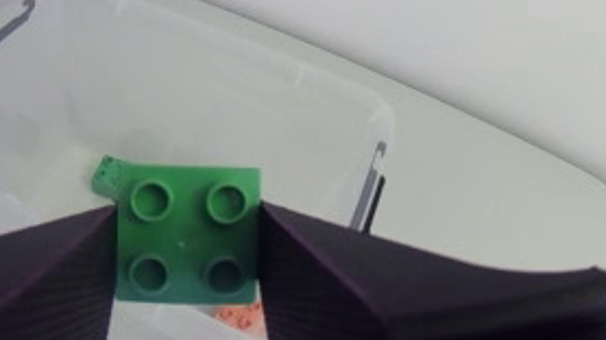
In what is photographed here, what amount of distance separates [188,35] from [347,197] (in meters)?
0.155

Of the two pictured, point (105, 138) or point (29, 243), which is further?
point (105, 138)

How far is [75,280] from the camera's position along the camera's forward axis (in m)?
0.068

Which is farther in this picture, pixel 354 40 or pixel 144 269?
pixel 354 40

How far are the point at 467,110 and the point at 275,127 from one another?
359 millimetres

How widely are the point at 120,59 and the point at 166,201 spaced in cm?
29.7

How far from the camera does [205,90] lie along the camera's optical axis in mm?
356

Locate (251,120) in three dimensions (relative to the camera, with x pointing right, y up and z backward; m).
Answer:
(-0.037, 0.036, -0.360)

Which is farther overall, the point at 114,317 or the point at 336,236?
the point at 114,317

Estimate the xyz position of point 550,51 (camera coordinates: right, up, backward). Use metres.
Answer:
(0.297, 0.123, -0.522)

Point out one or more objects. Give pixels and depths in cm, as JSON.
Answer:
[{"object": "green duplo brick", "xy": [186, 225], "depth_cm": 10.2}]

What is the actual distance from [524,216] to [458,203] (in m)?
0.088

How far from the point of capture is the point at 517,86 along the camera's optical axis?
22.49 inches

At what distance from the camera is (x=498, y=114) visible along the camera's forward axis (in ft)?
2.007

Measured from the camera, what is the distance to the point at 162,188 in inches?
3.96

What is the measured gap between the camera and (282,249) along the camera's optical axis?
87 millimetres

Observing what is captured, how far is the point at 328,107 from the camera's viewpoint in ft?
1.083

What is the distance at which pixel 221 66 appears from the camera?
0.337 meters
